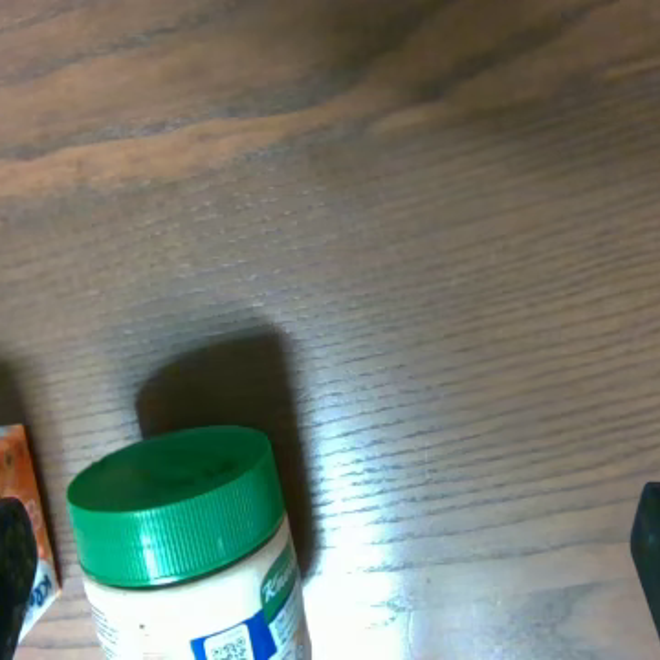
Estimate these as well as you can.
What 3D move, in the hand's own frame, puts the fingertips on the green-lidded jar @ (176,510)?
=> 1.5 inches left, 1.5 inches down, 2.0 inches forward
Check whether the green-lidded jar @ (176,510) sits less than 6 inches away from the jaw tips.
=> Yes
